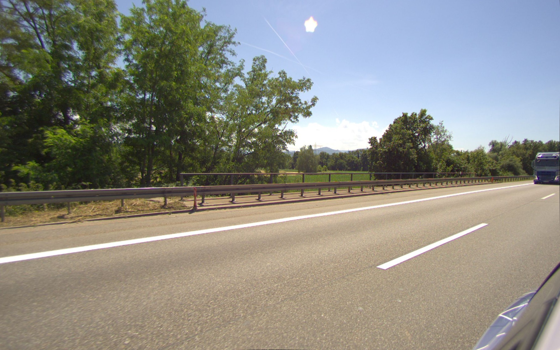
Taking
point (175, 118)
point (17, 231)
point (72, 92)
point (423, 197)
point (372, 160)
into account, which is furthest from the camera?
point (372, 160)

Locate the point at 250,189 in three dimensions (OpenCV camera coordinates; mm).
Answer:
(-1058, 687, 11656)

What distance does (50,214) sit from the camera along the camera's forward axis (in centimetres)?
787

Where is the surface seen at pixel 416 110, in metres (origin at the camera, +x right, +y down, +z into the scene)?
(21.47, -8.92, 44.29)

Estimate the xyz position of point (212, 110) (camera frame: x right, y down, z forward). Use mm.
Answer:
(-4929, -4531, 22478)

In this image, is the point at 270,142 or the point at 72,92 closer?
the point at 72,92

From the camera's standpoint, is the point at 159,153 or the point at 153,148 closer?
the point at 153,148

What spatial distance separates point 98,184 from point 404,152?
3697 centimetres

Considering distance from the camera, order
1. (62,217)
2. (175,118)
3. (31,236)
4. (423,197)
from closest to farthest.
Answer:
(31,236)
(62,217)
(423,197)
(175,118)

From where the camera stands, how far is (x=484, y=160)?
51272mm

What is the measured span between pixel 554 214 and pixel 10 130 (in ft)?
69.0

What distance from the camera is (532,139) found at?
79.2m

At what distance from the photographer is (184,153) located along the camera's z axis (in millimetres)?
18740

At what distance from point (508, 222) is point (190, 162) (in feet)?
58.1

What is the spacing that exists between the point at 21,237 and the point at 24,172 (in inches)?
233

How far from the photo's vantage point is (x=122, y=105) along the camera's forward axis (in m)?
15.2

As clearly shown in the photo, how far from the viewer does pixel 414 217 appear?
9.00 m

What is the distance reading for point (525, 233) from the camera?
6.83m

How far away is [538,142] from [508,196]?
8210 cm

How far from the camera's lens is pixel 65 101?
44.2ft

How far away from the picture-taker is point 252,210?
389 inches

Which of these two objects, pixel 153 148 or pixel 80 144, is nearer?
pixel 80 144

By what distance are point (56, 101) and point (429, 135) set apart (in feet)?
166
